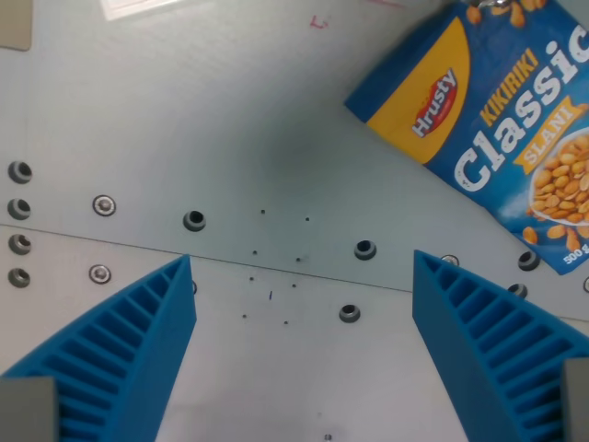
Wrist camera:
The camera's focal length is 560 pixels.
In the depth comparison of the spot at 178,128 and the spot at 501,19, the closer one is the spot at 501,19.
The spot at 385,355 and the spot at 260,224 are 16.4 centimetres apart.
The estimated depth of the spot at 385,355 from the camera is 49.1 centimetres.
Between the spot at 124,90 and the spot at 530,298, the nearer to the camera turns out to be the spot at 124,90.
